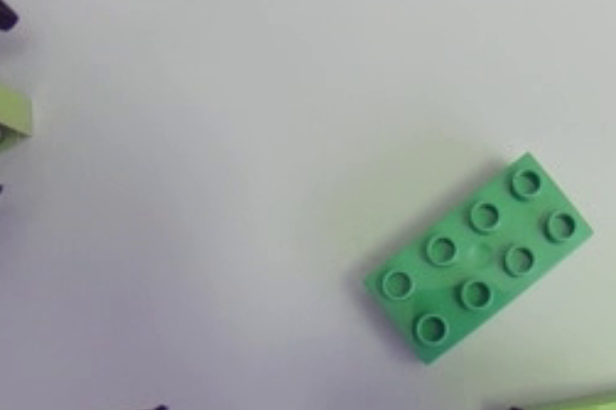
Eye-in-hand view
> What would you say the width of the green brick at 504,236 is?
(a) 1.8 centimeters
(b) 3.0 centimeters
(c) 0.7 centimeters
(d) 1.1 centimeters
b
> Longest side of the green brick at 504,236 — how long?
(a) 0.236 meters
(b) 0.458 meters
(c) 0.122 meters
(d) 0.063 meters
d
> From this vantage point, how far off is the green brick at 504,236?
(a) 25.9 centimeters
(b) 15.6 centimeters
b
